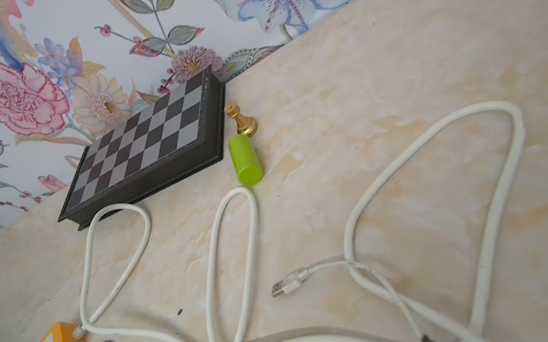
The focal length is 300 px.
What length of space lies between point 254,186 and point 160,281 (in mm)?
157

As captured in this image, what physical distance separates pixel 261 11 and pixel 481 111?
1.106ft

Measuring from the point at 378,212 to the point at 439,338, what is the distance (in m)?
0.098

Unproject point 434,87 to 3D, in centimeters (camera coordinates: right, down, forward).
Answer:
(15.4, -7.5, 30.1)

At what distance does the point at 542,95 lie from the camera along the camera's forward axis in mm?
245

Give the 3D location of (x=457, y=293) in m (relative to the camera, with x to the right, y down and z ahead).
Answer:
(0.123, 0.077, 0.202)

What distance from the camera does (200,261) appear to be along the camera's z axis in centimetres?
34.1

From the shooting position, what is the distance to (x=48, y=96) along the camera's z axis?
0.525m

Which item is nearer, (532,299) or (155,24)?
(532,299)

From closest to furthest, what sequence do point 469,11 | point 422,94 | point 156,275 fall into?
1. point 422,94
2. point 469,11
3. point 156,275

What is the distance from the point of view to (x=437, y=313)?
196mm

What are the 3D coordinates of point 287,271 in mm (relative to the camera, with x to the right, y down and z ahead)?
(12, 87, 277)

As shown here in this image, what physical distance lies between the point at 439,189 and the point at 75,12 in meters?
0.514

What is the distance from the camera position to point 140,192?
18.49 inches

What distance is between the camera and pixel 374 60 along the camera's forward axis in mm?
362

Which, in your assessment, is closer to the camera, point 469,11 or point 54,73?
point 469,11

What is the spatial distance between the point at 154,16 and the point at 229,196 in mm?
287

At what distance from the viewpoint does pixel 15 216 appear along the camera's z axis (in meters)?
0.736

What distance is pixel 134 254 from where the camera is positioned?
1.346 ft

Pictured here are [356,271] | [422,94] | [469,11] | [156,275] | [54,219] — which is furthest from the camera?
[54,219]

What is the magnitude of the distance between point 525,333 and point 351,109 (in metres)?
0.234

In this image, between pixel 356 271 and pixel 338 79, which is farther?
pixel 338 79

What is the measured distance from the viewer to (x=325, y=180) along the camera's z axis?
0.309m
